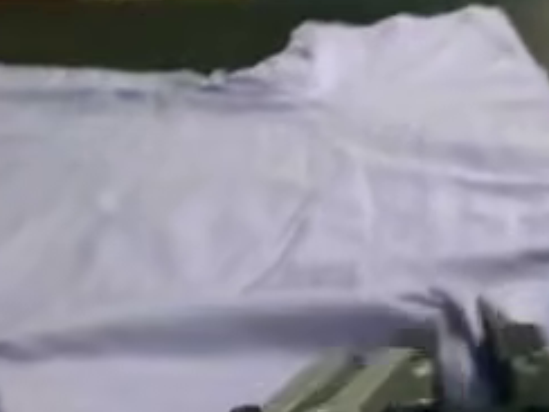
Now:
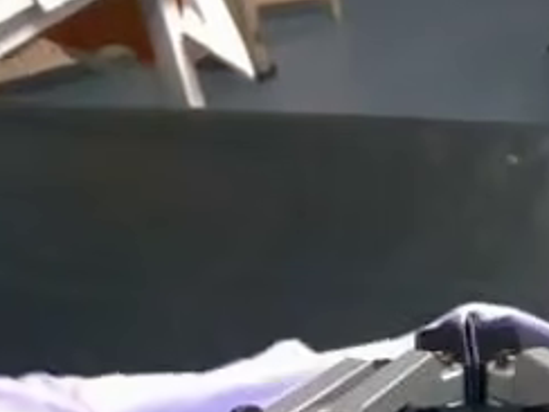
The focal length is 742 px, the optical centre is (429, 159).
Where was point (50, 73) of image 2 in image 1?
out of view
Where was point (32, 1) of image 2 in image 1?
out of view
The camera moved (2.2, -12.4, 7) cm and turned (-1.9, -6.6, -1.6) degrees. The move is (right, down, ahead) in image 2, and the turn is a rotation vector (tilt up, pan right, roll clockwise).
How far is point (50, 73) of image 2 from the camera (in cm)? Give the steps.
Match in image 1: out of view, so can't triangulate
Estimated depth ≈ 245.2 cm
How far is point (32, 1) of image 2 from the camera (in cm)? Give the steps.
Match in image 1: out of view, so can't triangulate
Estimated depth ≈ 89.0 cm
